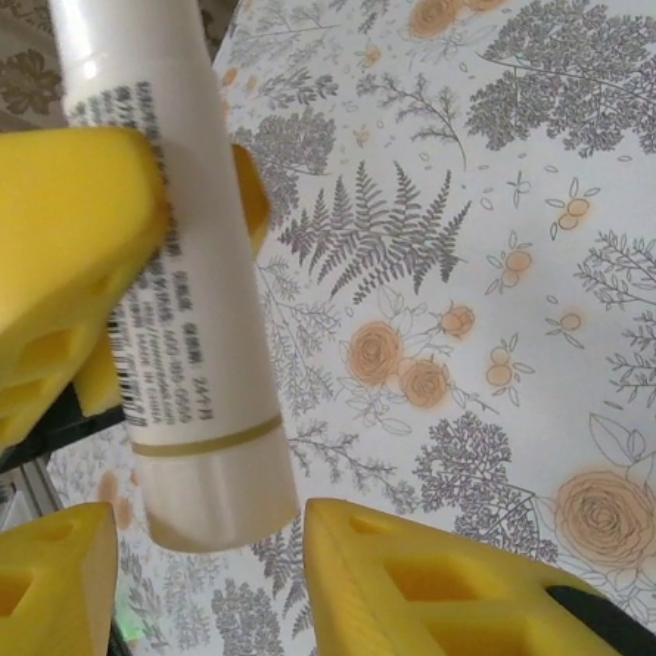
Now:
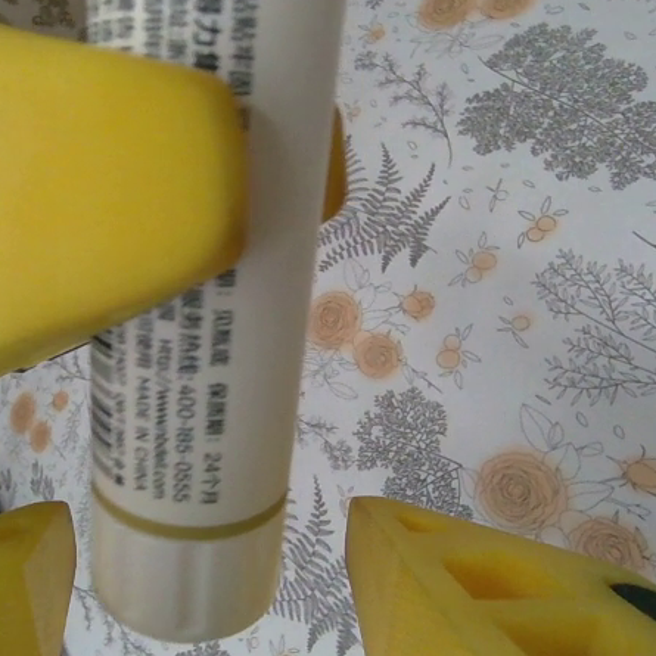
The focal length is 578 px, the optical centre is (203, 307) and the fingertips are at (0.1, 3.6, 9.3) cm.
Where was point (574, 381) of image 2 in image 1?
[644, 378]
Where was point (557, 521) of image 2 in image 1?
out of view
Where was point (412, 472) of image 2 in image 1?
[481, 508]
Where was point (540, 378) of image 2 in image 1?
[604, 380]
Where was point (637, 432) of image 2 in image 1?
out of view
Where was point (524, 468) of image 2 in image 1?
[605, 488]
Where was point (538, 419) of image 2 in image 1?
[612, 428]
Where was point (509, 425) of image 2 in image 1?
[580, 440]
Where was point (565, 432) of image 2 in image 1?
[646, 440]
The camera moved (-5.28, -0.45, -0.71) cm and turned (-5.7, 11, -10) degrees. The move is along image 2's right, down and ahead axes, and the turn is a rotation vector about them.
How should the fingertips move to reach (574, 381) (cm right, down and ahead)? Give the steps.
In image 1: (644, 378)
Lens distortion: small
Without the rotation = (644, 378) rotated by (5.7, -11, 10) degrees = (474, 373)
Disparity in x = 474 - 574 = -100 px
Pixels from centre = 474 - 203 = 271 px
Depth = (focal length * move right - pixels from centre * move ahead) / disparity = (578 * (-5.28) - 271 * (-0.71)) / (-100) = (-3051.84 - (-192.41)) / (-100) = -2859.43 / (-100) = 28.6 cm
Right of the camera ~ 18.6 cm
Down from the camera ~ 3.7 cm
Offset = (right, down, depth) - fingertips = (18.6, 3.7, 28.6) - (0.1, 3.6, 9.3) = (18.5, 0.1, 19.3) cm
Is that point where the fingertips would close? no
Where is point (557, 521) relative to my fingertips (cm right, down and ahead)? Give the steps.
In image 1: out of view, so can't triangulate
Depth by eye ~ 27.5 cm
Right of the camera ~ 17.1 cm
Down from the camera ~ 10.3 cm
Offset = (right, down, depth) - fingertips = (17.1, 10.3, 27.5) - (0.1, 3.6, 9.3) = (17.0, 6.7, 18.2) cm
Is that point where the fingertips would close? no
